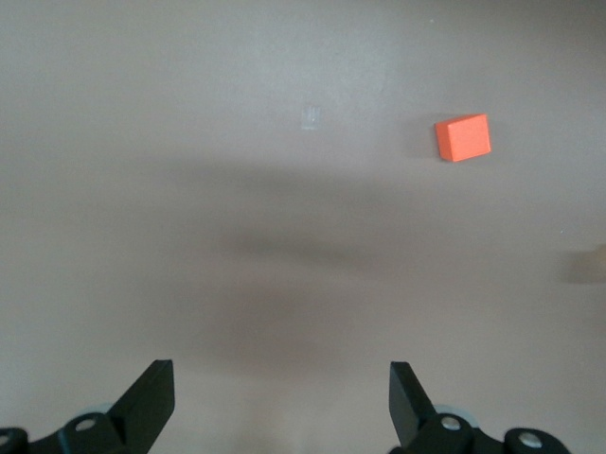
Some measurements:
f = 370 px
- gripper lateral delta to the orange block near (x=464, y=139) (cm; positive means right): 21
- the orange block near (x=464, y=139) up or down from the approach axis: up
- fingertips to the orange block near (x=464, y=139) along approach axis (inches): 12
